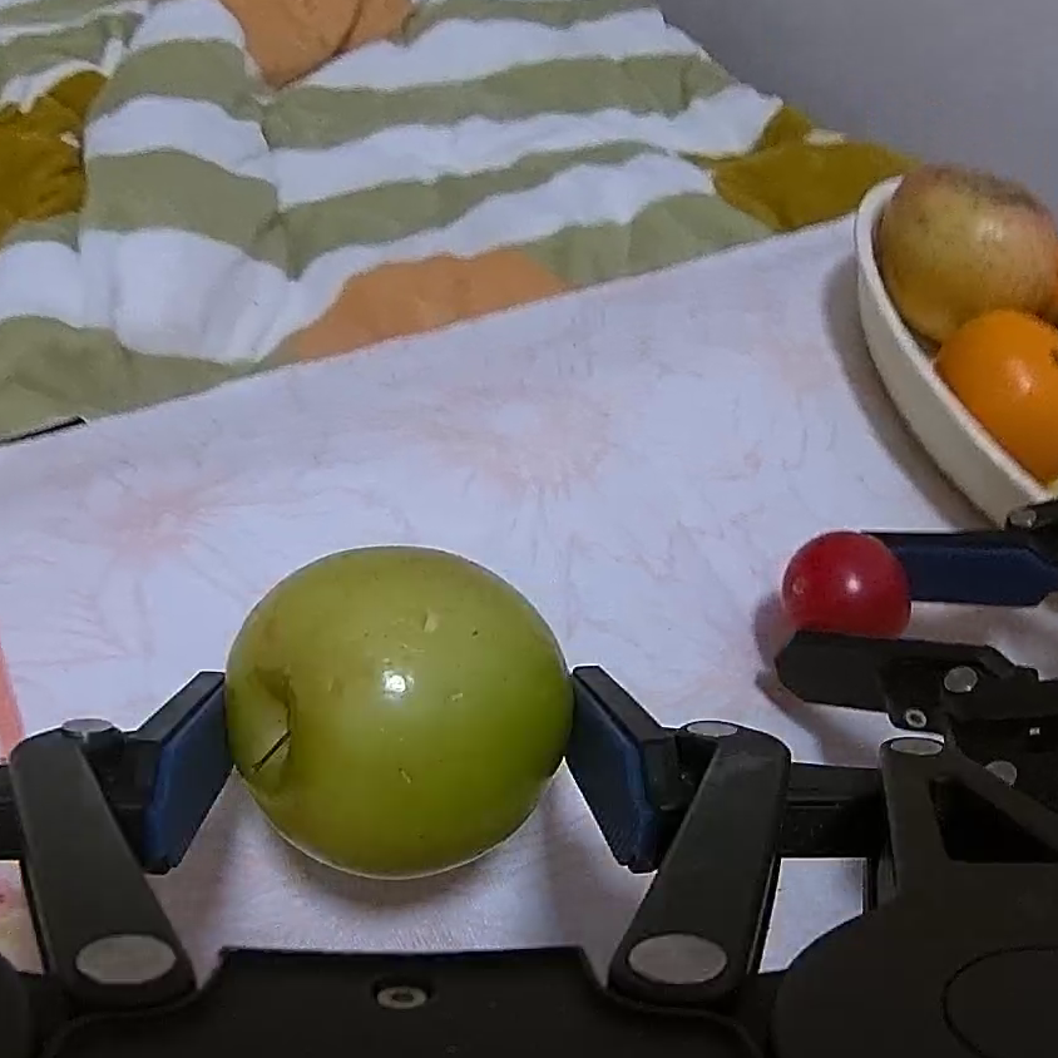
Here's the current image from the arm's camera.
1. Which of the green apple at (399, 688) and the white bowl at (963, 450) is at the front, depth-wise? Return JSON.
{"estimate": "green apple"}
